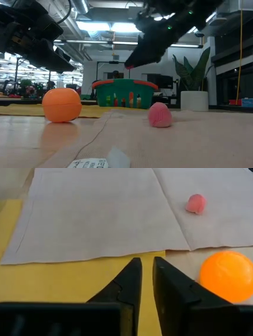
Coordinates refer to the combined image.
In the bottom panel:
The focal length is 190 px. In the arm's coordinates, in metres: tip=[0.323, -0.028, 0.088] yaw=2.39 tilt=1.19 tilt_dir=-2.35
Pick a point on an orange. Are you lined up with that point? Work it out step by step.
Orange: at (229, 275)
Spot straight below the gripper: (134, 330)
Error right in the picture ≈ 0.085 m
Error up in the picture ≈ 0.036 m
Picture right, in the arm's axes = (cos(yaw), sin(yaw)) = (cos(2.39), sin(2.39)) = (-0.731, 0.683)
Picture up, in the arm's axes = (-sin(yaw), cos(yaw)) = (-0.683, -0.731)
Move = error right × picture right + error up × picture up = 0.085 × (-0.731, 0.683) + 0.036 × (-0.683, -0.731) = (-0.087, 0.032) m
Goal = tip + move = (0.323, -0.028) + (-0.087, 0.032) = (0.236, 0.004) m
Length of the move = √((-0.087)² + 0.032²) = 0.093 m
Lined up (within 0.02 m)? 0.093 ≥ 0.02, so no
